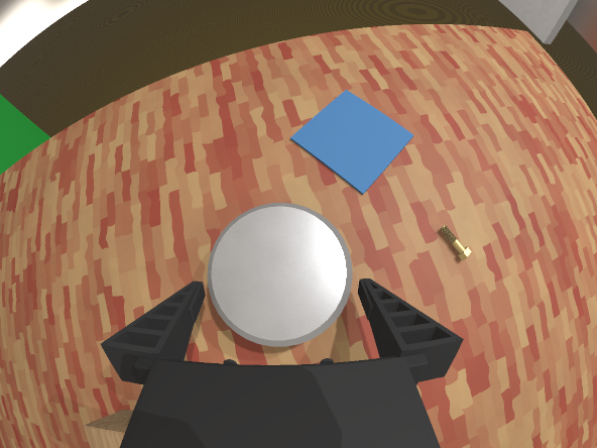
1. what depth is the spot at pixel (x=480, y=277) at
A) 35 cm B) 18 cm C) 67 cm D) 9 cm
B) 18 cm
2. Is it more than 30 cm from the camera to the bolt at (x=456, y=243)?
A) Yes B) No
B) No
3. Please compare the can at (x=279, y=274) and the spot at pixel (x=409, y=113) and say which is nearer to the camera.
A) the can at (x=279, y=274) B) the spot at pixel (x=409, y=113)
A) the can at (x=279, y=274)
